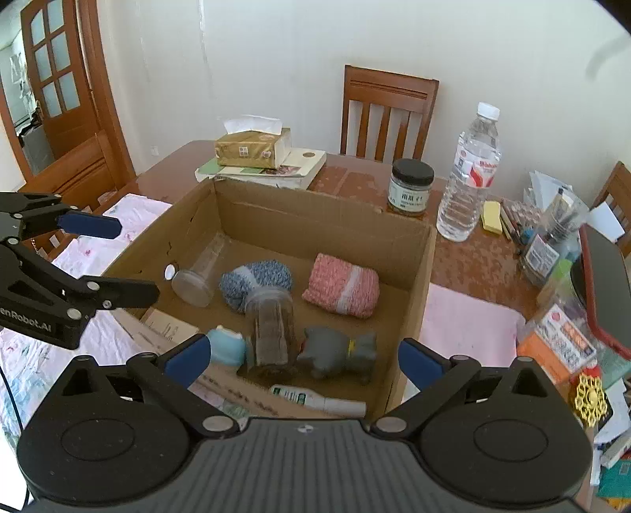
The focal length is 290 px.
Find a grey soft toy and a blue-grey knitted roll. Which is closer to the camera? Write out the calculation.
Grey soft toy: at (329, 351), depth ≈ 26.2 cm
Blue-grey knitted roll: at (268, 273), depth ≈ 33.6 cm
Compare the depths: 26.2 < 33.6
Closer: grey soft toy
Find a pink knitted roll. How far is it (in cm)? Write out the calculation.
Pixel: (342, 287)
Opposite edges: (310, 277), (377, 298)
Apparent size = √((377 - 310)² + (298 - 277)²) = 70 px
True size ≈ 8.0 cm
Distance = focal length × true size / apparent size = 290 × 8.0 / 70 = 33.1 cm
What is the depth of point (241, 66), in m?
1.147
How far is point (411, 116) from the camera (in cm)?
101.5
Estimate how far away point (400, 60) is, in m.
0.896
